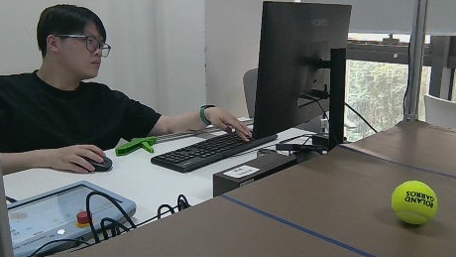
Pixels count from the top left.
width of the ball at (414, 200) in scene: 0.068 metres
